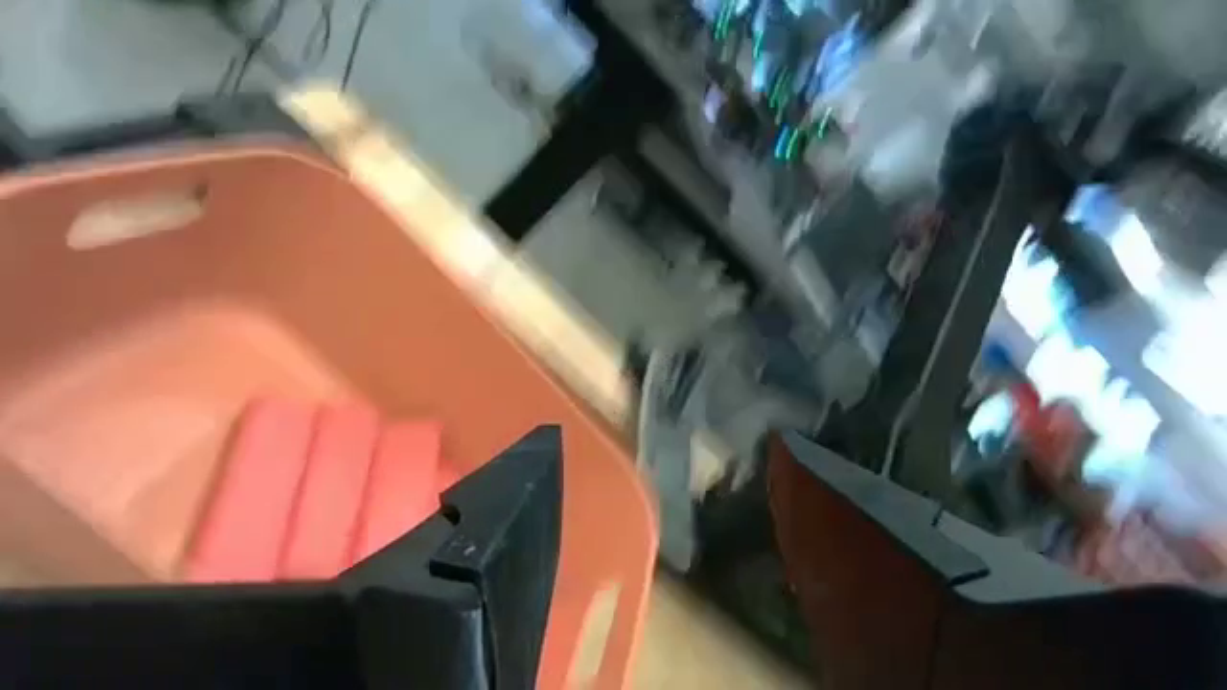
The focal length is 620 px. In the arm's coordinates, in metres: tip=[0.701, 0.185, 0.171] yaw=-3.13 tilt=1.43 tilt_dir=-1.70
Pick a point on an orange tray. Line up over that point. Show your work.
Orange tray: at (288, 328)
Going straight down, the gripper lands: below the image
Gap right in the image ~ -0.069 m
Gap up in the image ~ 0.144 m
Image right, in the arm's axes = (cos(yaw), sin(yaw)) = (cos(-3.13), sin(-3.13)) = (-1.000, -0.012)
Image up, in the arm's axes = (-sin(yaw), cos(yaw)) = (0.012, -1.000)
Move = gap right * image right + gap up * image up = -0.069 * (-1.000, -0.012) + 0.144 * (0.012, -1.000) = (0.071, -0.143) m
Target = tip + move = (0.701, 0.185) + (0.071, -0.143) = (0.772, 0.042) m
Length of the move = sqrt(0.071**2 + (-0.143)**2) = 0.160 m
Lined up already (within 0.02 m)? 0.160 >= 0.02, so no
